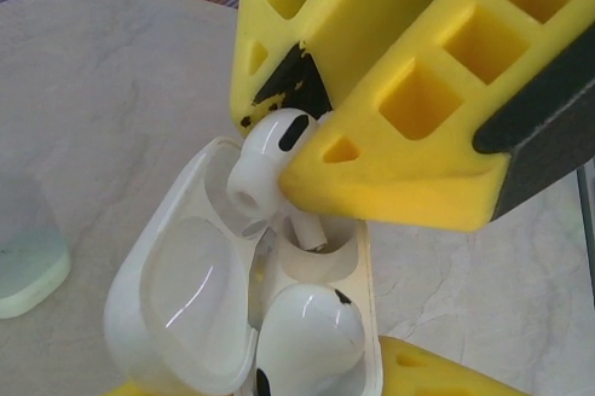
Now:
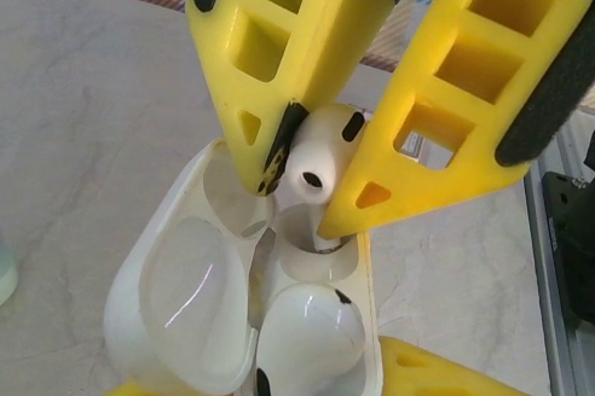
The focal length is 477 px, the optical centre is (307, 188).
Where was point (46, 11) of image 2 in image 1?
[97, 7]
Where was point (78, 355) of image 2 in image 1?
hidden
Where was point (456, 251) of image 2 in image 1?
[505, 248]
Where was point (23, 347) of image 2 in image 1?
[75, 330]
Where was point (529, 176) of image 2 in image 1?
[581, 171]
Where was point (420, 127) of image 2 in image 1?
moved
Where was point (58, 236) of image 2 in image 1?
[108, 224]
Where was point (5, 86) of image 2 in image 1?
[59, 80]
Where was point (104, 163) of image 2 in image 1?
[152, 154]
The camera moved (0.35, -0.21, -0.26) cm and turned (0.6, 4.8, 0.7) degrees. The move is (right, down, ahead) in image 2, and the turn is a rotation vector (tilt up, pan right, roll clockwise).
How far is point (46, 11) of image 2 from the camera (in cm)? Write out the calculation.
Match in image 1: (97, 7)
Lens distortion: small
With the camera's turn undone = (97, 7) rotated by (-0.6, -4.8, -0.7) degrees = (46, 8)
Parallax in y = 8 - 11 = -3 px, too small to triangulate
Estimated depth ≈ 60.1 cm
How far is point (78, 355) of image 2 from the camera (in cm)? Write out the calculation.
Match in image 1: hidden, so can't triangulate
Estimated depth ≈ 27.5 cm
